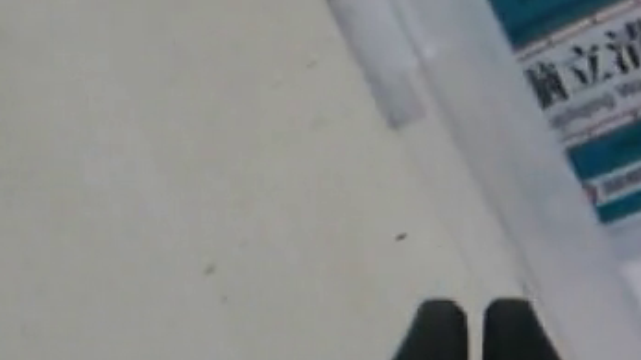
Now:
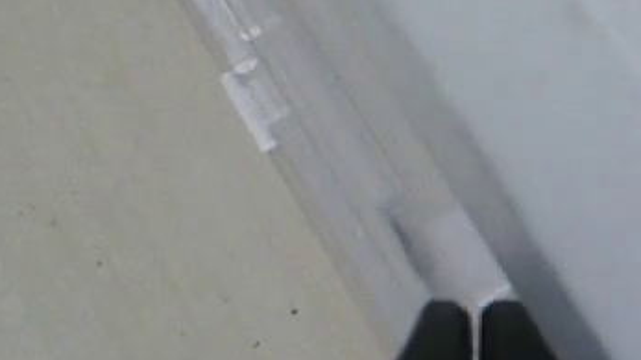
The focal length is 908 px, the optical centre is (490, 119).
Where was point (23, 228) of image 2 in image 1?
out of view
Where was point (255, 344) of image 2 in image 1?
[306, 71]
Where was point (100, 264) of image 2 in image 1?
out of view
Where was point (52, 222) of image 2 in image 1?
out of view
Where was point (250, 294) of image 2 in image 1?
[303, 22]
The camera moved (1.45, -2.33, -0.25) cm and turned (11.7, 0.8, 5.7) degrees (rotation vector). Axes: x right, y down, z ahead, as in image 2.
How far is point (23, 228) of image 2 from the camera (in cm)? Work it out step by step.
Same point in image 1: out of view, so can't triangulate
Estimated depth ≈ 31.5 cm
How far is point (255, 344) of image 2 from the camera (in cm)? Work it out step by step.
Same point in image 1: (306, 71)
Lens distortion: small
With the camera's turn undone = (306, 71) rotated by (-11.7, -0.8, -5.7) degrees = (296, 277)
Parallax in y = 277 - 344 = -67 px
Pixels from centre = 277 - 119 = 158 px
Depth = (focal length * move down - pixels from centre * move ahead) / parallax = (908 * (-2.33) - 158 * (-0.25)) / (-67) = (-2115.64 - (-39.5)) / (-67) = -2076.14 / (-67) = 31.0 cm
